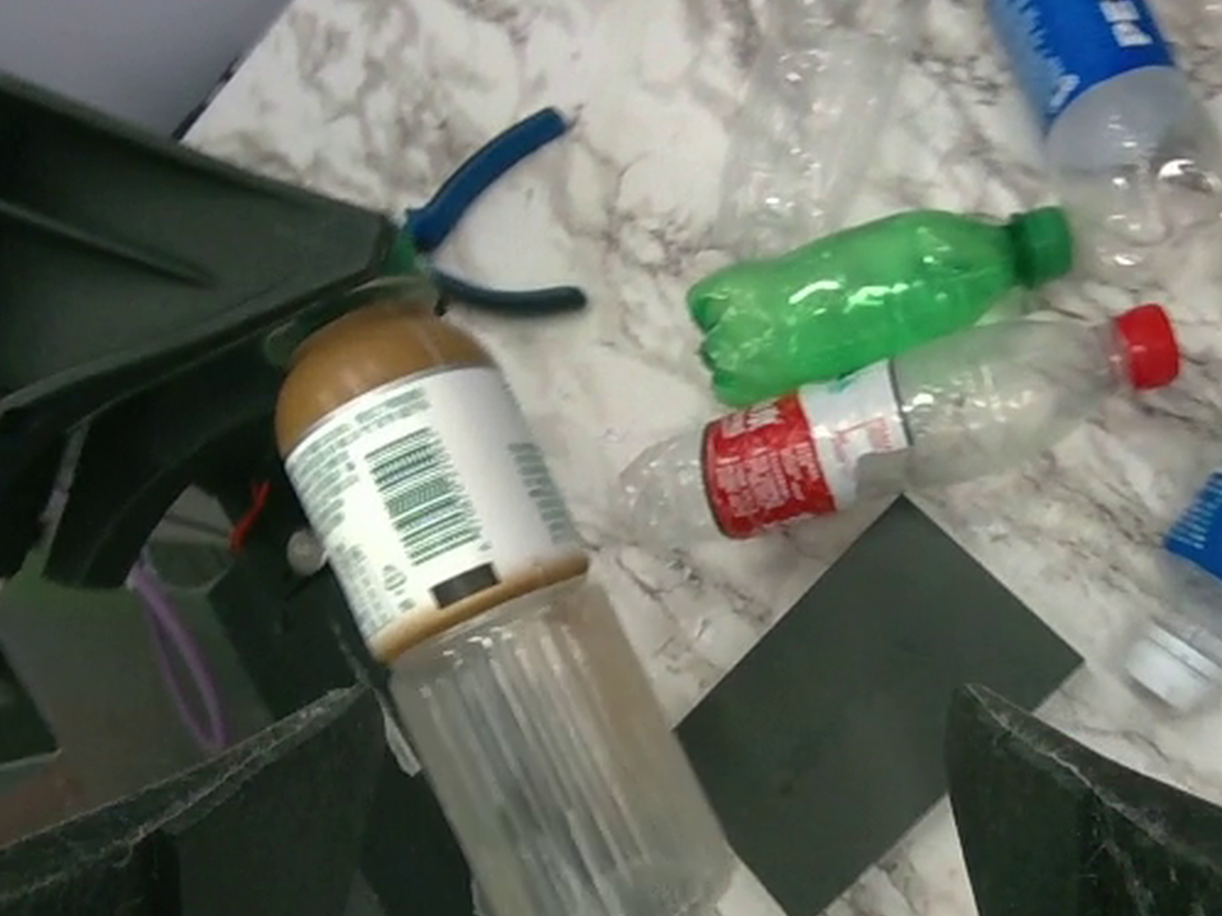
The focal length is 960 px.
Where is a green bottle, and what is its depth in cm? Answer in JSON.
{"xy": [794, 319], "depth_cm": 39.8}
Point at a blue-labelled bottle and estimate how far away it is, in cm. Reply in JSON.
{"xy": [1132, 143], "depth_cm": 35.9}
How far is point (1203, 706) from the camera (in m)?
0.370
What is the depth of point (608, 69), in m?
0.522
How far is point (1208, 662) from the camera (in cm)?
34.1
